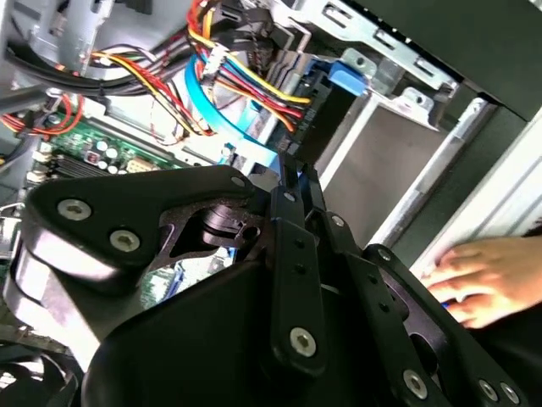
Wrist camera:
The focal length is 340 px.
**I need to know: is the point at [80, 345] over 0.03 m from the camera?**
yes

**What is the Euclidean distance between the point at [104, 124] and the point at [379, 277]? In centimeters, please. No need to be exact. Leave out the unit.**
28

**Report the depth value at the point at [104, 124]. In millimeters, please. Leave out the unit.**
296

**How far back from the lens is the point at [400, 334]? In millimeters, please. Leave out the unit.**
78

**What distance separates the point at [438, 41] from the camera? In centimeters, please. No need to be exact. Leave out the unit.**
14

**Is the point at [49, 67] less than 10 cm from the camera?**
no

